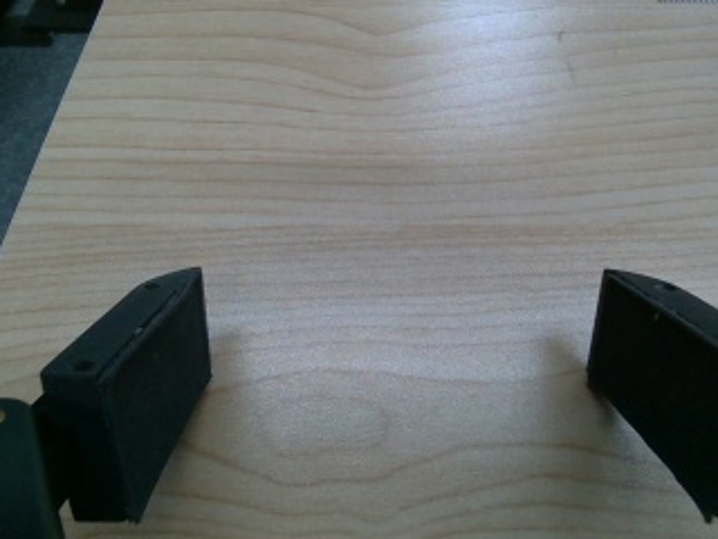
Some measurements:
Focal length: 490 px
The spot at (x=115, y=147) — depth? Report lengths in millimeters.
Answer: 131 millimeters
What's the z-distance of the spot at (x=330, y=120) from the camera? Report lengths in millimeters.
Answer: 136 millimeters
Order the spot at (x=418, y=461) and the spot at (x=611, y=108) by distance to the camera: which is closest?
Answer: the spot at (x=418, y=461)
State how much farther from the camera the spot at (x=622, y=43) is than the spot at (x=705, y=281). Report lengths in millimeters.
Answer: 40 millimeters
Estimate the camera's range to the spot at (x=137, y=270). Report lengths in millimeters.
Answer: 113 millimeters
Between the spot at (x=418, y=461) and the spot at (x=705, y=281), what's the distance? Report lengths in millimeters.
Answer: 79 millimeters
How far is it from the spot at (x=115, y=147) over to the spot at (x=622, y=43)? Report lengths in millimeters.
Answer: 155 millimeters
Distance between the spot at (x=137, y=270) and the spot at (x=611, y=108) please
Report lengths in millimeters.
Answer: 135 millimeters
